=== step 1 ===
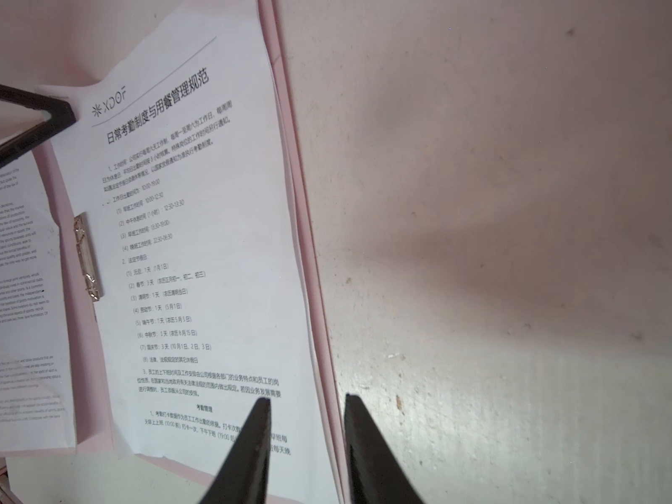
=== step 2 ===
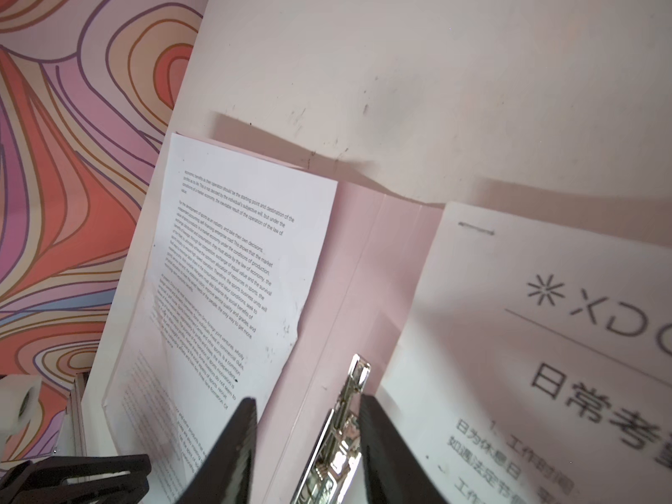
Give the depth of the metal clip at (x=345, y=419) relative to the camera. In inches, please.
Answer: The metal clip at (x=345, y=419) sits about 6.0 inches away.
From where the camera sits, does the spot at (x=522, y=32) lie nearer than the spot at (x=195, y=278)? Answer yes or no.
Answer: Yes
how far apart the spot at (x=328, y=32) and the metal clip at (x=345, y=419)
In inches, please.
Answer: Around 9.4 inches, point to point.
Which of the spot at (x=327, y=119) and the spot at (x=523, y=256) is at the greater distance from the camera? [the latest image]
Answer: Probably the spot at (x=327, y=119).
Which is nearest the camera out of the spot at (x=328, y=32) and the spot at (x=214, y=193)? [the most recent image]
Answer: The spot at (x=328, y=32).
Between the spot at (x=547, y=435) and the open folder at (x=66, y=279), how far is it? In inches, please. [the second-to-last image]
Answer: Somewhere around 16.0 inches.
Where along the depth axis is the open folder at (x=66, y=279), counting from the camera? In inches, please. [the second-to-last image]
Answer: The camera is 10.8 inches from the open folder at (x=66, y=279).
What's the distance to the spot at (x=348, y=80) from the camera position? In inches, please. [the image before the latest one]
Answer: The spot at (x=348, y=80) sits about 5.5 inches away.
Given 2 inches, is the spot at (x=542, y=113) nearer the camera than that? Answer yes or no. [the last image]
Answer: No
